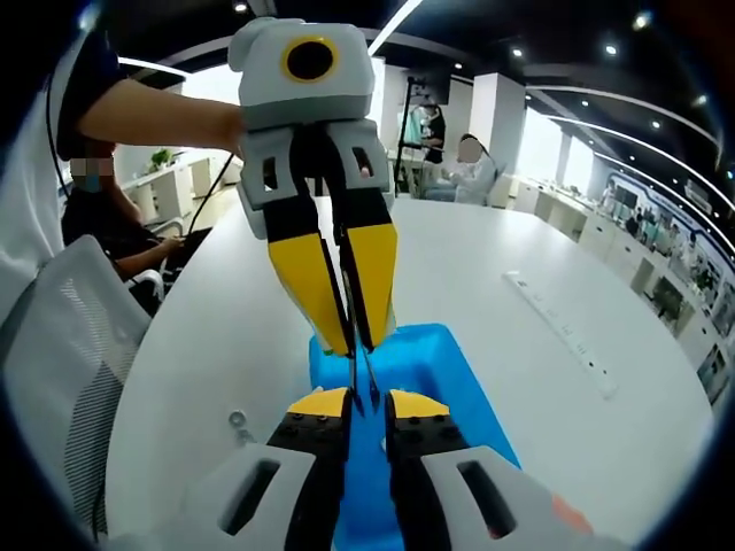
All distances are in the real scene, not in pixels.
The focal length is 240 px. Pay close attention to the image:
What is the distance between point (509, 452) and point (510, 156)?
453.7 centimetres

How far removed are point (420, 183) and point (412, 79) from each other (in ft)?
3.403

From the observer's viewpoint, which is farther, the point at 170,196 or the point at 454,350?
the point at 170,196

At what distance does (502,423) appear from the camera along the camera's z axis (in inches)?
6.92

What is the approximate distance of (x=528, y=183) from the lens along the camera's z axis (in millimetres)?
2427

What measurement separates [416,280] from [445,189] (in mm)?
2038

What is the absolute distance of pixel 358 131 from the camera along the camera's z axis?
12.1cm

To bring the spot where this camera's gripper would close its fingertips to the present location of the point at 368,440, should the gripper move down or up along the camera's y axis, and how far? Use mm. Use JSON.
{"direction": "down", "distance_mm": 65}

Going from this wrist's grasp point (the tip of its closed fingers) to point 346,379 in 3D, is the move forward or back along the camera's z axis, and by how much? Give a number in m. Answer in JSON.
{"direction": "forward", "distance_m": 0.085}

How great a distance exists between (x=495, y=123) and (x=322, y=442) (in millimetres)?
4341

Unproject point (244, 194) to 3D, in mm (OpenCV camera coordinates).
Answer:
(-60, -41, 99)

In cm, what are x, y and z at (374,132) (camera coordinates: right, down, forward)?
(0.3, -8.8, 12.4)

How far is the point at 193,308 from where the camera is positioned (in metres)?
0.262

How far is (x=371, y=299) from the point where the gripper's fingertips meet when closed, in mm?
66

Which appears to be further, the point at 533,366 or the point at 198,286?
the point at 198,286

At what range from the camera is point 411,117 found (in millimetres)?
1508

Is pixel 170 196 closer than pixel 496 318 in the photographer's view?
No

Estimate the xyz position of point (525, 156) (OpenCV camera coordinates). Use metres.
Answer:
(2.956, -2.372, 3.465)

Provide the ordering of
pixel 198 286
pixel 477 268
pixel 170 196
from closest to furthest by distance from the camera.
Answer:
pixel 198 286, pixel 477 268, pixel 170 196

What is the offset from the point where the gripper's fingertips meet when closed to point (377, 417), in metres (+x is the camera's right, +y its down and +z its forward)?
(0.002, 0.053, 0.057)

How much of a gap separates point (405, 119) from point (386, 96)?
2599mm

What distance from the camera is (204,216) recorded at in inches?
95.92

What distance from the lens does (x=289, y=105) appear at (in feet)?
0.329

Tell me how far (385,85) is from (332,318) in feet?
14.867

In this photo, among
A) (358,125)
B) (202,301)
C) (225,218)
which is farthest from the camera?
(225,218)

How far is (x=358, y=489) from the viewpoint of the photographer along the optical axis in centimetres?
12.8

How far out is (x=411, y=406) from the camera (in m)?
0.089
